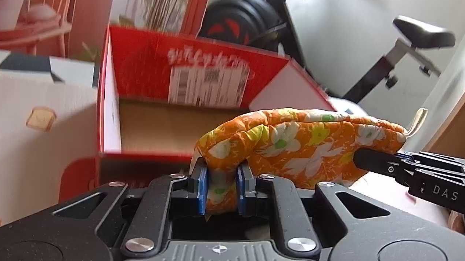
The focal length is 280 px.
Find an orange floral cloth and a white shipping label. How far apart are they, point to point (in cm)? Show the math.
Orange floral cloth: at (308, 146), depth ≈ 16.6 cm
White shipping label: at (193, 85), depth ≈ 43.6 cm
Difference across the image ≈ 11.1 cm
Depth difference = 43.6 - 16.6 = 27.0 cm
Distance = sqrt(difference across the image^2 + depth difference^2) = sqrt(11.1^2 + 27.0^2) = 29.2 cm
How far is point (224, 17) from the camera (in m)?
1.249
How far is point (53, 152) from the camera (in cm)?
29.7
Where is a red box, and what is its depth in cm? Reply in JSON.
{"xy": [167, 88], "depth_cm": 42.3}
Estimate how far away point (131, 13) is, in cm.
78.0
